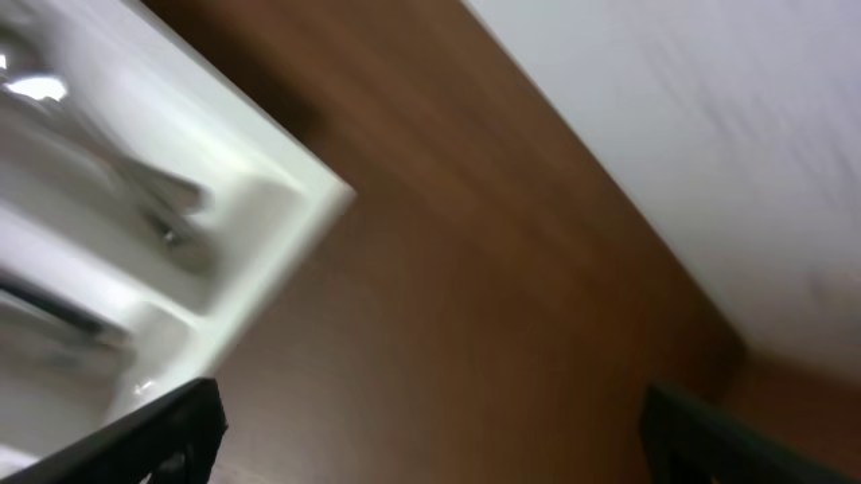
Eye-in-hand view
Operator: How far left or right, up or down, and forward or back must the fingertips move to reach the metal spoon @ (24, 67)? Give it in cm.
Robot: 22 cm left, 6 cm up and 18 cm forward, relative to the hand.
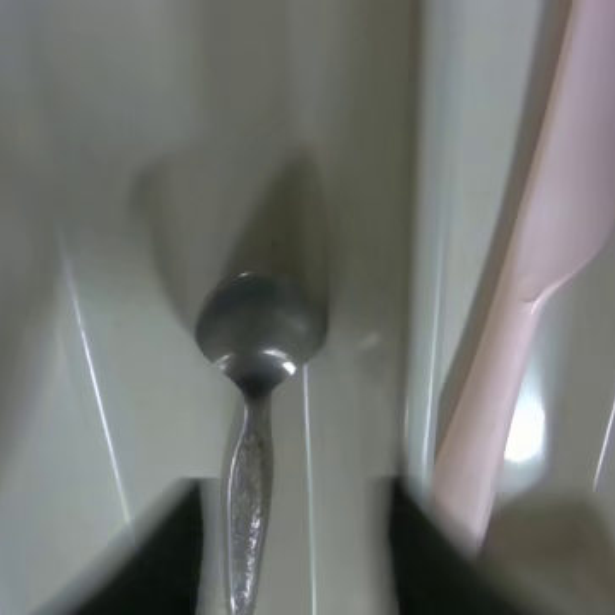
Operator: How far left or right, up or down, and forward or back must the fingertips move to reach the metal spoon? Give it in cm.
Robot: 1 cm left, 2 cm up and 4 cm forward, relative to the hand.
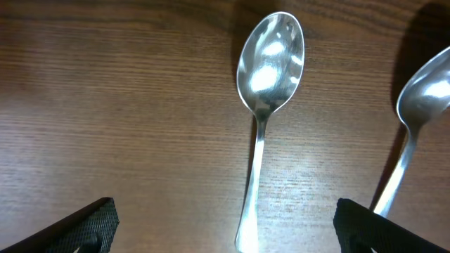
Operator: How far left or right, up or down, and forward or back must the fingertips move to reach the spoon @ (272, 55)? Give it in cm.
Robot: 3 cm right, 5 cm up and 6 cm forward, relative to the hand.
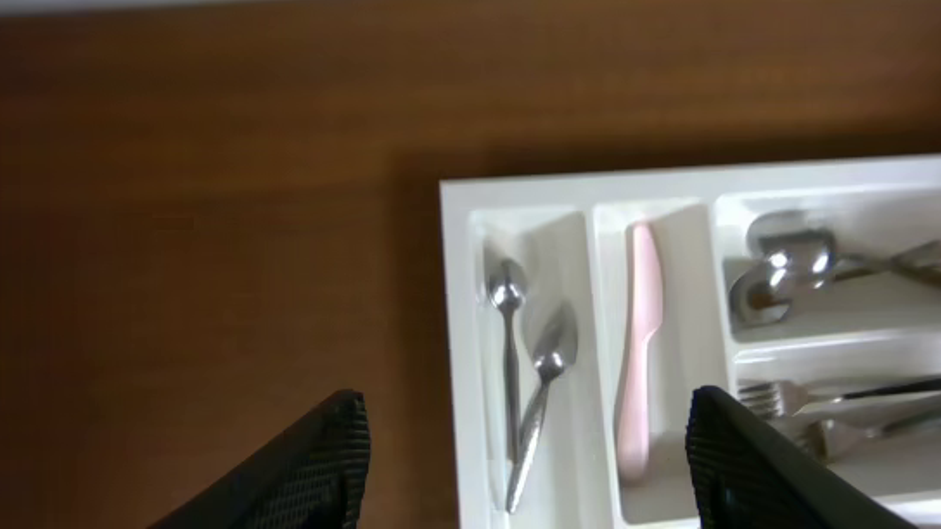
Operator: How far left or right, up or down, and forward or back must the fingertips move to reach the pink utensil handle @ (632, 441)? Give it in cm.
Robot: 7 cm right, 24 cm down and 21 cm forward, relative to the hand.
